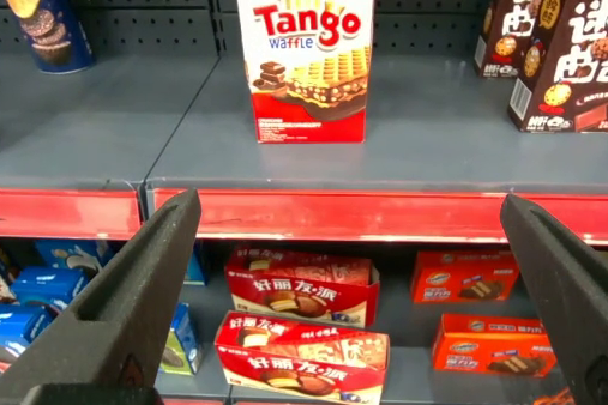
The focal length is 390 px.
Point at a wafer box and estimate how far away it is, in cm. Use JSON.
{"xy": [308, 70], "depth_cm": 28.6}
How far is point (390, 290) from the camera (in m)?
0.63
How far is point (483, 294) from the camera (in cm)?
61.6
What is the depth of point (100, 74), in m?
0.44
